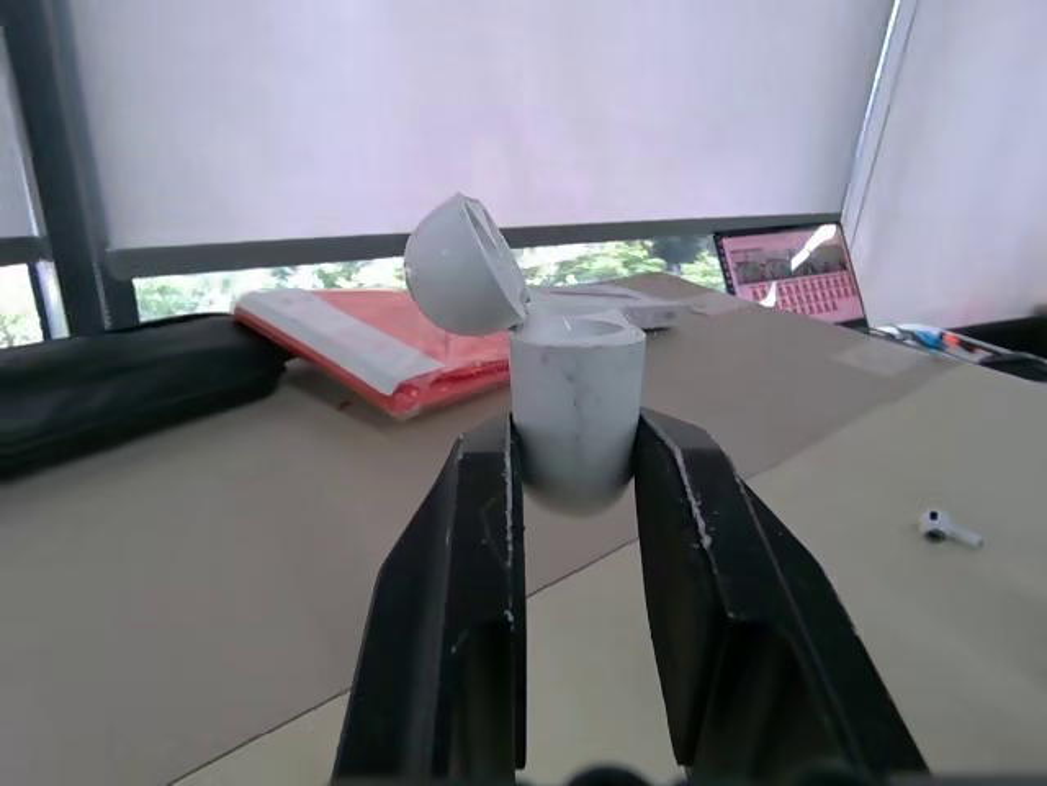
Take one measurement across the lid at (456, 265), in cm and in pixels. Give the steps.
Physical span ~ 2.0 cm
Endpoints: (428, 215), (495, 332)
Span in the image = sqrt((495 - 428)**2 + (332 - 215)**2) = 135 px
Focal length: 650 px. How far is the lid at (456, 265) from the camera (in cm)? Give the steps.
Depth = focal length * physical span / span in the image = 650 * 2.0 / 135 = 9.6 cm
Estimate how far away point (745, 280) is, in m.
1.012
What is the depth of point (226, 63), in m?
0.603
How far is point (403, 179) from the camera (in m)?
0.729
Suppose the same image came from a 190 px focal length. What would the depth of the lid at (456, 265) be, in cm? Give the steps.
Depth = focal length * physical span / span in the image = 190 * 2.0 / 135 = 2.8 cm
